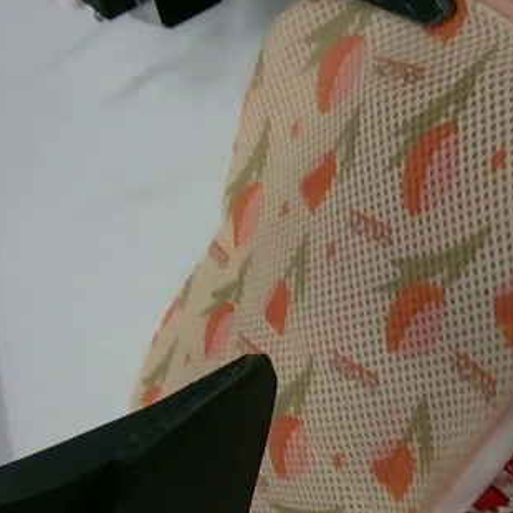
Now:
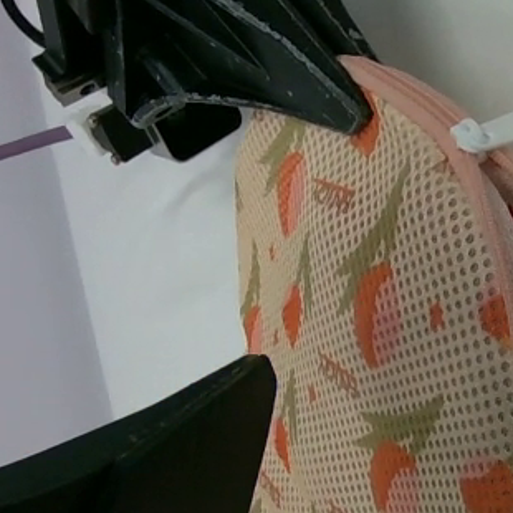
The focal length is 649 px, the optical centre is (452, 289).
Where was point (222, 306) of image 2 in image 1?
[168, 201]
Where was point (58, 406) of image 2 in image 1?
out of view
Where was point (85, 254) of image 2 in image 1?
out of view
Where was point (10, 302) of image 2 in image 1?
out of view
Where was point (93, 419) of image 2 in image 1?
out of view
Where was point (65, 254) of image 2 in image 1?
out of view
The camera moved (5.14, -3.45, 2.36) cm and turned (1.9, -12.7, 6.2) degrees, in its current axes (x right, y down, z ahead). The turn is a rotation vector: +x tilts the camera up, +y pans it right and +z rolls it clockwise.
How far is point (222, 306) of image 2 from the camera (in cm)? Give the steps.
Match in image 1: (168, 201)
Lens distortion: small
Without the rotation = (168, 201) rotated by (-1.9, 12.7, -6.2) degrees = (321, 250)
Shift in x = 321 - 222 = 99 px
Pixels from centre = 321 - 452 = -131 px
Depth = (focal length * move right - pixels from centre * move ahead) / shift = (649 * 5.14 - (-131) * 2.36) / 99 = (3335.86 - (-309.16)) / 99 = 3645.02 / 99 = 36.8 cm
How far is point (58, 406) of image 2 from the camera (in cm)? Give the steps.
Match in image 1: out of view, so can't triangulate
Estimated depth: about 57.7 cm
